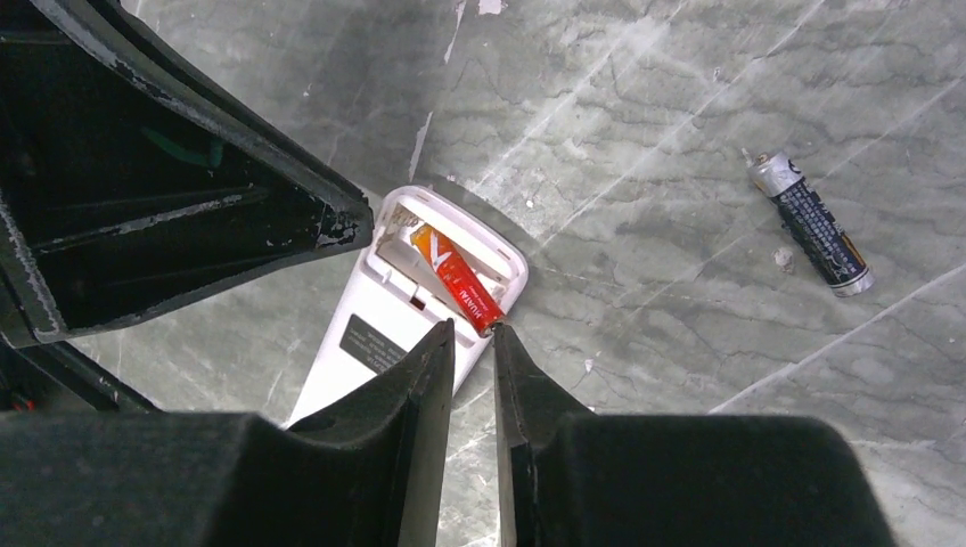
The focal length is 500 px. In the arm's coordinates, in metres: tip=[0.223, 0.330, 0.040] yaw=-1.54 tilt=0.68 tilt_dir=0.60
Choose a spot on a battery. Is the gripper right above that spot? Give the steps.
Battery: pixel (813, 227)
Going straight down, the gripper lands at: (476, 329)
Gap right in the picture ≈ 0.086 m
Gap up in the picture ≈ 0.035 m
Picture right, in the arm's axes = (cos(yaw), sin(yaw)) = (cos(-1.54), sin(-1.54)) = (0.031, -1.000)
Picture up, in the arm's axes = (-sin(yaw), cos(yaw)) = (1.000, 0.031)
Move = gap right * picture right + gap up * picture up = 0.086 * (0.031, -1.000) + 0.035 * (1.000, 0.031) = (0.038, -0.085) m
Goal = tip + move = (0.223, 0.330) + (0.038, -0.085) = (0.261, 0.245) m
Length of the move = sqrt(0.038^2 + (-0.085)^2) = 0.093 m
Lined up (within 0.02 m)? 0.093 >= 0.02, so no
